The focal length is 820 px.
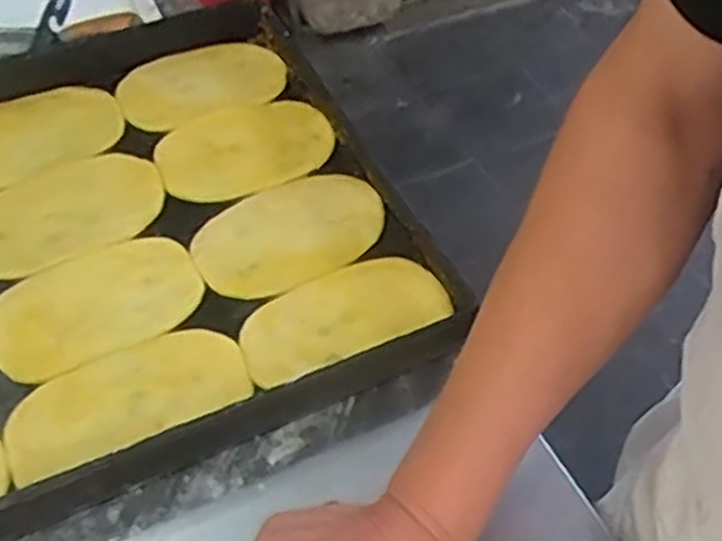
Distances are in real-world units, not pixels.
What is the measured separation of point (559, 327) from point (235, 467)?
0.22 meters

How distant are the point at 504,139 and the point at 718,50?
1.66 m

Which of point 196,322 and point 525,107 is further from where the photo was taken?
point 525,107

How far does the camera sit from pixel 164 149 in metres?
0.69

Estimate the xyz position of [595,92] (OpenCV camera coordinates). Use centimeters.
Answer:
(11.5, -8.7, 40.0)

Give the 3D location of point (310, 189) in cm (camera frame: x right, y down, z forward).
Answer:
(-3.7, -6.2, 65.9)

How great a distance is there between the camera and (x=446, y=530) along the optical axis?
399mm

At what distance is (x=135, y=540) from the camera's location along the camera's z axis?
1.560 feet

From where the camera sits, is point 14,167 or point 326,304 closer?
point 326,304

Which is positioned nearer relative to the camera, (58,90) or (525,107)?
(58,90)

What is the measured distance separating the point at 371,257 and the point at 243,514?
0.21 metres

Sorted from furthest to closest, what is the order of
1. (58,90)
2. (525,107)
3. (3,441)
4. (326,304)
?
(525,107), (58,90), (326,304), (3,441)

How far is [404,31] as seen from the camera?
7.494 feet

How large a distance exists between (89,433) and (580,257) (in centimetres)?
31.6

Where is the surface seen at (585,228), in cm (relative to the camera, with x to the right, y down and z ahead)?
(11.2, -2.1, 40.1)

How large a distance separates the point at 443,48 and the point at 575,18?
0.39 metres

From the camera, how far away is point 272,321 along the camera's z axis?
0.57 metres

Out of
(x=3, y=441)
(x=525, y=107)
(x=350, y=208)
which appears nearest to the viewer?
(x=3, y=441)

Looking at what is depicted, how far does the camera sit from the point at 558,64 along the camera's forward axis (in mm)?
2186

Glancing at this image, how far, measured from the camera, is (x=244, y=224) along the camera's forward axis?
638 millimetres

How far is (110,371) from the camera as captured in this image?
55.2 centimetres

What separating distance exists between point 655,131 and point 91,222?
0.43 m

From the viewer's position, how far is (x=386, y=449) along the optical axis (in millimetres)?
513
